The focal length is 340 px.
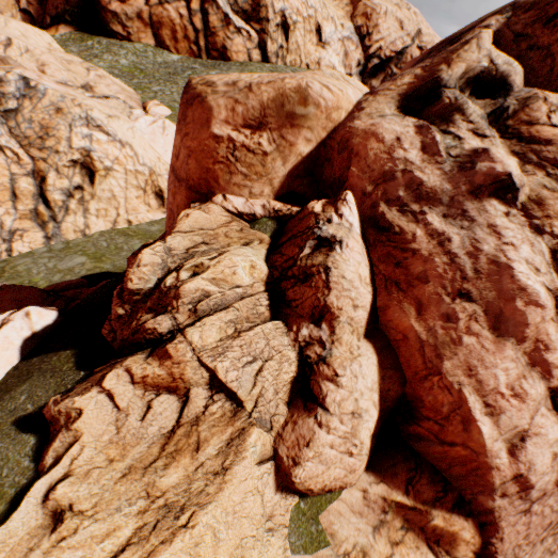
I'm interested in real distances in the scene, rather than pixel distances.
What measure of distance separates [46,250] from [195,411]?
16721 mm

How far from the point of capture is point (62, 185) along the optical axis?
1862 cm

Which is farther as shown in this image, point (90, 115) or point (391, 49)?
point (391, 49)

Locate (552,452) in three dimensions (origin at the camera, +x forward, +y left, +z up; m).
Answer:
(4.82, -4.14, -2.64)

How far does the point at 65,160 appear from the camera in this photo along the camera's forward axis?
1868cm

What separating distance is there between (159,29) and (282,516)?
6157 centimetres

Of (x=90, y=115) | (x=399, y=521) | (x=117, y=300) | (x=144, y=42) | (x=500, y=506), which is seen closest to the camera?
(x=500, y=506)

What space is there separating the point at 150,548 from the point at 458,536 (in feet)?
15.1

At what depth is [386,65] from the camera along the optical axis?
225ft

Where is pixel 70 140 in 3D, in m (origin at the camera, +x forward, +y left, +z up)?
(18.89, 10.81, 7.18)

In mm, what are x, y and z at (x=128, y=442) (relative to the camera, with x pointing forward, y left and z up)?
(5561, 2436, -2673)

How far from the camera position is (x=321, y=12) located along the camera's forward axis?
6019 centimetres

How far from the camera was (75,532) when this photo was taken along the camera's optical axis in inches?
187

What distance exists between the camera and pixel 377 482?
561 cm

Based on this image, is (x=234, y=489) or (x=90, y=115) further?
(x=90, y=115)

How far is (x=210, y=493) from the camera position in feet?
16.4

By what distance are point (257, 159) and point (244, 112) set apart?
94cm

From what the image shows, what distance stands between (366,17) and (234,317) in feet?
250

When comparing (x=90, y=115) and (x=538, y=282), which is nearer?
(x=538, y=282)

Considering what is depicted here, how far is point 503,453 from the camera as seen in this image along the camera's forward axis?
4892 millimetres

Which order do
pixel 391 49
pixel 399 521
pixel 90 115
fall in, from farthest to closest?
pixel 391 49 > pixel 90 115 > pixel 399 521

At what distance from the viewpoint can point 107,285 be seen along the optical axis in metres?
9.40

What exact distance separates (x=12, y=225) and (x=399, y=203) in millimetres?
18959
